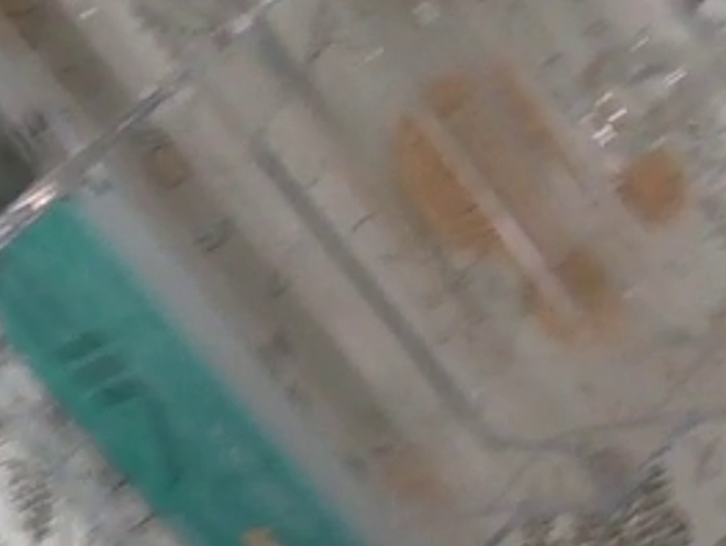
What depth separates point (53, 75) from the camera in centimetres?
22.3

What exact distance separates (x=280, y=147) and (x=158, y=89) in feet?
0.101

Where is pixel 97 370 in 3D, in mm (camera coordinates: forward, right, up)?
(193, -48, -18)

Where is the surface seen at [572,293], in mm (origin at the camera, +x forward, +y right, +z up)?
(283, 51, -6)

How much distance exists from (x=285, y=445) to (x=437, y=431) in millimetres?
86

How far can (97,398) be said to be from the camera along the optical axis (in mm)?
199

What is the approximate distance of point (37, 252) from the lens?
0.179 metres

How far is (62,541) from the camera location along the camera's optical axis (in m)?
0.209

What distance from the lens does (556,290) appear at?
28.1cm

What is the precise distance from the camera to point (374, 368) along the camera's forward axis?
25.1cm

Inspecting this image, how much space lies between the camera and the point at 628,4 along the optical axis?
30.6 centimetres

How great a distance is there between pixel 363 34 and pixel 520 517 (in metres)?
0.119

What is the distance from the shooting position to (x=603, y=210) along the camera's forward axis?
29.2 centimetres

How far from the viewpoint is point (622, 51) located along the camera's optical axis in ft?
0.995

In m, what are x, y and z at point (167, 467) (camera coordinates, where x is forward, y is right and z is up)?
(0.202, -0.037, -0.037)

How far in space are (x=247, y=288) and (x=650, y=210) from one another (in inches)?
4.64

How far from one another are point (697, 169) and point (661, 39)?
1.40 inches
